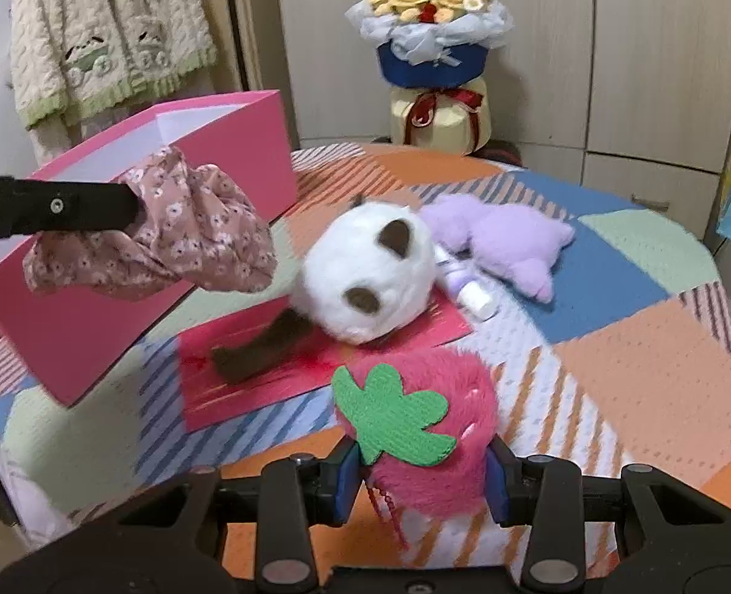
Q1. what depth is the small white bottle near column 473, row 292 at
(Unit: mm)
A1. 273 mm

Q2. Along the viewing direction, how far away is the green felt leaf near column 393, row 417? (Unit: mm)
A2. 124 mm

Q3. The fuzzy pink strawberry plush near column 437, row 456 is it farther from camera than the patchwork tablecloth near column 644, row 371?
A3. no

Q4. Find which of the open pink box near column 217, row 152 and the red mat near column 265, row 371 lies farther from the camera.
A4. the open pink box

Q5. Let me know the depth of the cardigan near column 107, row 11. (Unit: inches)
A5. 31.9 in

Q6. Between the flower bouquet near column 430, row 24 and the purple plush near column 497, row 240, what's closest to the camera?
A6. the purple plush

